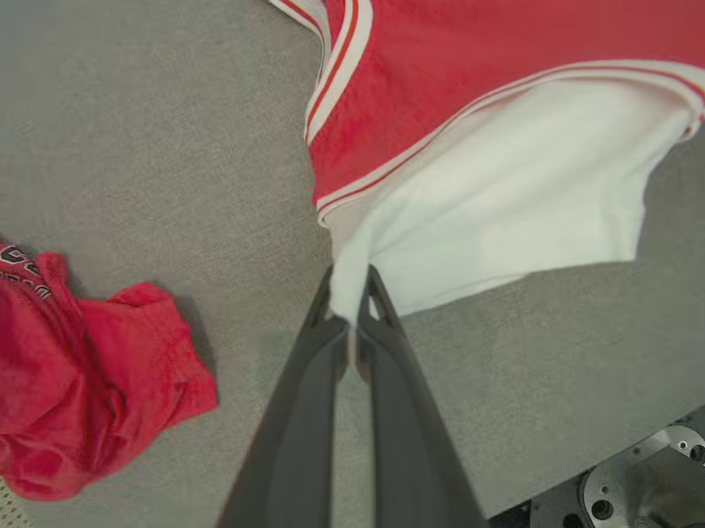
The camera's distance to the spot at pixel x=521, y=502 comes out to two hundred sixty-three millimetres.
The camera's distance to the spot at pixel x=221, y=178 comes out to two hundred forty-two millimetres.
The camera's distance to the spot at pixel x=244, y=42 comes out to two hundred forty-eight millimetres.
The camera's distance to the spot at pixel x=165, y=394 comes out to two hundred twenty-five millimetres.
